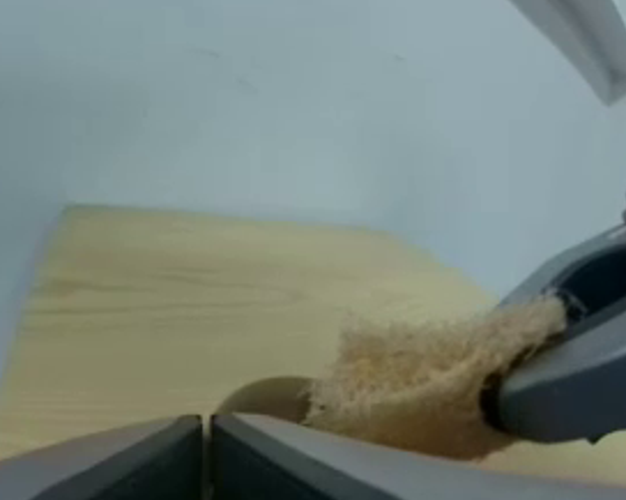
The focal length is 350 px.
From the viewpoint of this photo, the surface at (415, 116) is 0.691 metres away.
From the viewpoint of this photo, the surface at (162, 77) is 0.395 metres away.
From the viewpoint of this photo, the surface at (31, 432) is 0.128 metres away.
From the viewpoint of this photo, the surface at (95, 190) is 0.405 metres away.
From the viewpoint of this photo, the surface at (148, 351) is 0.219 metres away.
